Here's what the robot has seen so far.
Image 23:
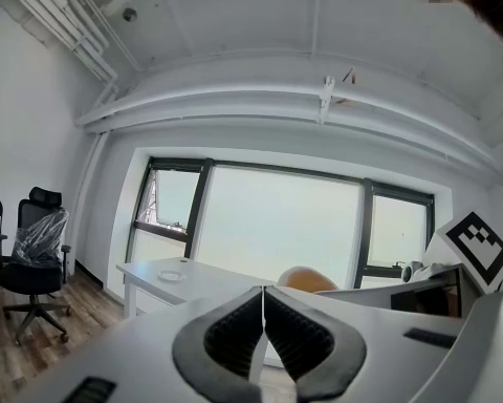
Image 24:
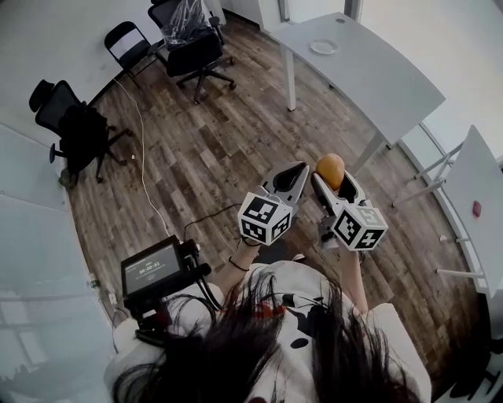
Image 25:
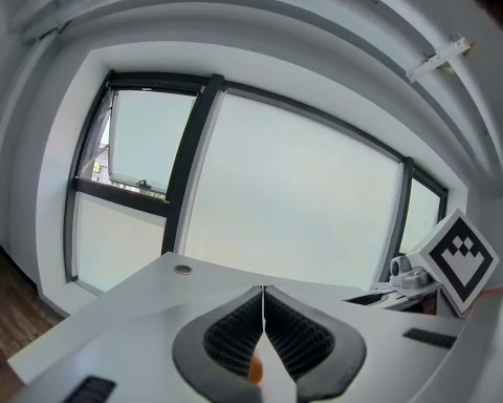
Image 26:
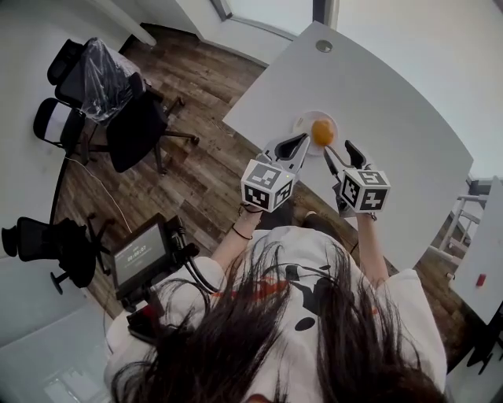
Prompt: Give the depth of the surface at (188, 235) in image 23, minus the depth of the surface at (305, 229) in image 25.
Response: 0.57m.

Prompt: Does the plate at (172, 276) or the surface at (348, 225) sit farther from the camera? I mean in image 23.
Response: The surface at (348, 225).

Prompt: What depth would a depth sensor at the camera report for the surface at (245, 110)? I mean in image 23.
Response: About 1.17m.

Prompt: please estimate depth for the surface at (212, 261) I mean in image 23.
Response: About 1.57m.

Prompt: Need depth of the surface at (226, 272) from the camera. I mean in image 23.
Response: About 1.10m.

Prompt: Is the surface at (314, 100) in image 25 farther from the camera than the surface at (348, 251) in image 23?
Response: No.

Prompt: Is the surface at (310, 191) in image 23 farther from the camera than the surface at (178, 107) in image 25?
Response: Yes.

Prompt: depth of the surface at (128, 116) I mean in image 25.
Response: About 1.02m.

